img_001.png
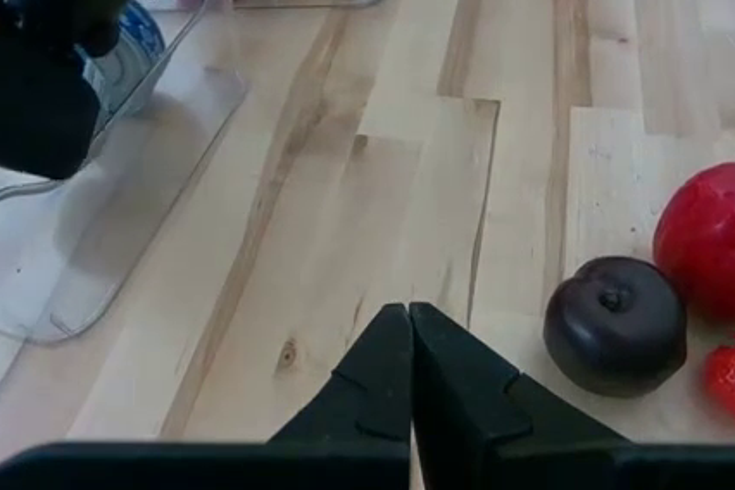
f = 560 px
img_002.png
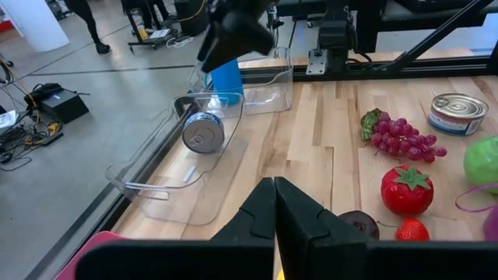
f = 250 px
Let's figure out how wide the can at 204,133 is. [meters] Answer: 0.083
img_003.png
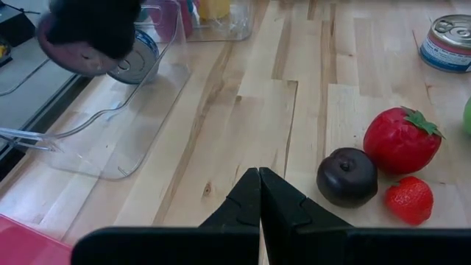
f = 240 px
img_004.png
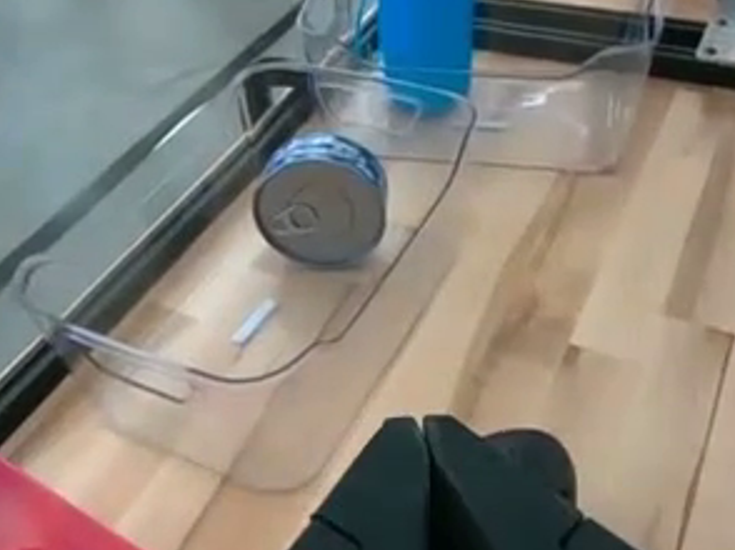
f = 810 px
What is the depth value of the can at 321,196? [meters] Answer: 0.509
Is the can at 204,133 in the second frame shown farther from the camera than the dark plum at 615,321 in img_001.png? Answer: Yes
